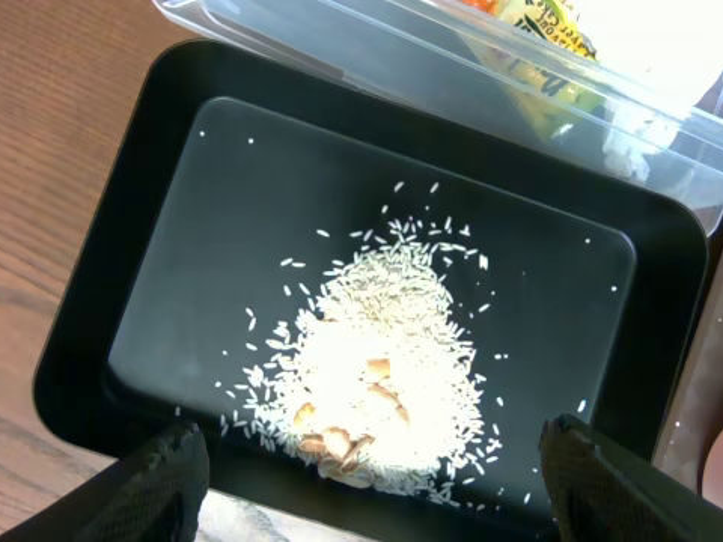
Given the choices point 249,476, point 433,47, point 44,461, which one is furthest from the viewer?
point 44,461

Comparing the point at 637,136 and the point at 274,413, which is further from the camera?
the point at 274,413

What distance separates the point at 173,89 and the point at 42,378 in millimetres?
141

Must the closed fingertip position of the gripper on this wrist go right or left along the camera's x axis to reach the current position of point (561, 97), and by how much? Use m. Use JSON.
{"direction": "right", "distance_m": 0.075}

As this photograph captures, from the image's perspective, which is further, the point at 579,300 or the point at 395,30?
the point at 579,300

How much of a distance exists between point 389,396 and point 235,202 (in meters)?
0.126

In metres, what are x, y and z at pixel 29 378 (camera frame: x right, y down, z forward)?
(-0.167, 0.054, 0.246)

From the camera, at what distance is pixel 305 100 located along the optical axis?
0.782 feet

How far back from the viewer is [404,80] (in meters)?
0.233

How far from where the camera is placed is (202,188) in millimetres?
252

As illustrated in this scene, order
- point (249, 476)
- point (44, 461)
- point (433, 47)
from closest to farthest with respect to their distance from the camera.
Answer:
point (433, 47) < point (249, 476) < point (44, 461)

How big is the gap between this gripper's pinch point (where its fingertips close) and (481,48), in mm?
144

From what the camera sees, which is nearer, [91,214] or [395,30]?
[395,30]

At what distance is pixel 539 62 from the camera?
6.42 inches

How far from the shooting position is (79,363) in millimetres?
229

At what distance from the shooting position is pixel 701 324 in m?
0.259

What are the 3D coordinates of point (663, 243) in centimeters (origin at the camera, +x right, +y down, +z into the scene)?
(15.2, -1.4, 24.3)

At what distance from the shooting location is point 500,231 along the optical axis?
258 millimetres

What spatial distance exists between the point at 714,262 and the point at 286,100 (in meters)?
0.243

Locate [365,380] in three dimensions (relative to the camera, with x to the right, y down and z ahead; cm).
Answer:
(0.2, 5.5, 24.6)

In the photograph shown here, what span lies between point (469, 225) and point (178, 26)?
0.613ft

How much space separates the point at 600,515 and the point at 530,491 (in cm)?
19.6

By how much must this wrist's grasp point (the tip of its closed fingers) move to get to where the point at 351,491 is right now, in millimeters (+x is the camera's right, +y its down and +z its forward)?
(-5, 74, 143)

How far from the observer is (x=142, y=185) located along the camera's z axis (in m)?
0.232

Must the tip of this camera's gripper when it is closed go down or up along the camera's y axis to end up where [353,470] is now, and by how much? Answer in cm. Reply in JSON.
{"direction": "down", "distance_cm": 6.5}

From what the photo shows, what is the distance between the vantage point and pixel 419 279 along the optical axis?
253 millimetres

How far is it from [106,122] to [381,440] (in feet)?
0.710
